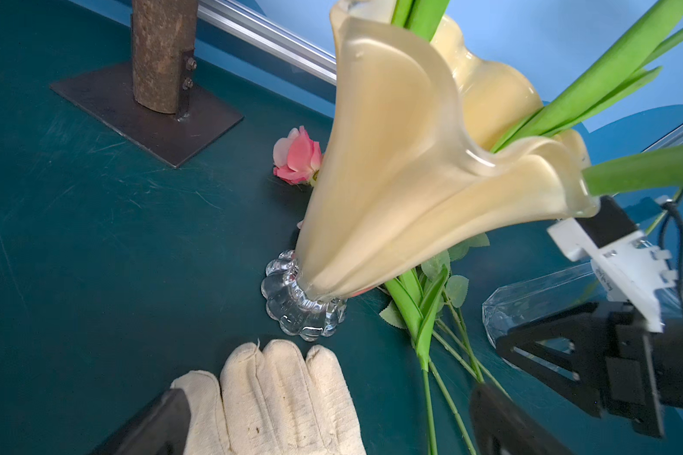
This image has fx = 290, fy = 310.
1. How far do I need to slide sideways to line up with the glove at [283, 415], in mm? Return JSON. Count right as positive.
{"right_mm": -35}
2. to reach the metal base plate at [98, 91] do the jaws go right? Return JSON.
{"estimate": false}
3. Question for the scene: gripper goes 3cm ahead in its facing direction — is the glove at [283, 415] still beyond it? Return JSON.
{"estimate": true}
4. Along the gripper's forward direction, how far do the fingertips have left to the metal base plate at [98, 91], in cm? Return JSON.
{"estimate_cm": 26.7}
